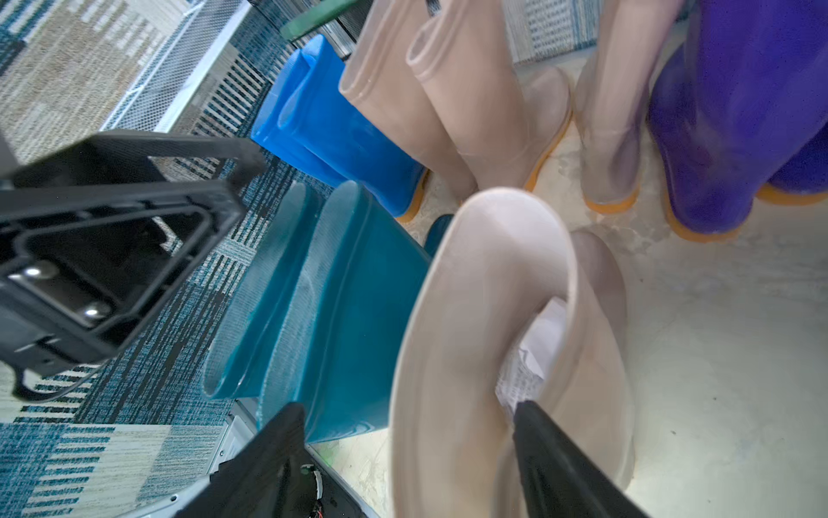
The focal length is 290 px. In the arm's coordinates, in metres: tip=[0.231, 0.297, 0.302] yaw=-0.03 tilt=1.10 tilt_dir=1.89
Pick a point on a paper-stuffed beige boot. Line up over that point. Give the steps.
Paper-stuffed beige boot: at (504, 119)
Spot straight below the gripper: (568, 437)
Error right in the image ≈ 0.028 m, after correcting for the viewing angle (in raw pixels, the point is left of the landing spot)
Error up in the image ≈ 0.294 m
Image right, in the arm's axes = (cos(yaw), sin(yaw)) = (cos(-0.03), sin(-0.03)) = (1.000, -0.030)
Image up, in the arm's axes = (-sin(yaw), cos(yaw)) = (0.030, 1.000)
Move = error right * image right + error up * image up = 0.028 * (1.000, -0.030) + 0.294 * (0.030, 1.000) = (0.037, 0.293) m
Target = tip + move = (0.231, 0.297) + (0.037, 0.293) = (0.268, 0.590) m
Distance to move = sqrt(0.037^2 + 0.293^2) = 0.295 m
Lined up already (within 0.02 m)? 0.295 >= 0.02, so no
